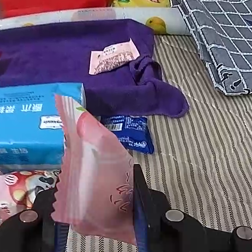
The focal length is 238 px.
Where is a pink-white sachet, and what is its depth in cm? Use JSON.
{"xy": [114, 54], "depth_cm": 34.9}
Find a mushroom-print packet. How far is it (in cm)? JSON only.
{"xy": [23, 185], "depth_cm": 17.0}
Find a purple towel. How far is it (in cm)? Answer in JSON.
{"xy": [46, 59], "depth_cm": 38.9}
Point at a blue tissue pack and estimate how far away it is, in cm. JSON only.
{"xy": [11, 124], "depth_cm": 21.0}
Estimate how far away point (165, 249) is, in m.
0.066
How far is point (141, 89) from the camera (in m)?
0.274
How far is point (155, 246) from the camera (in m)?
0.067
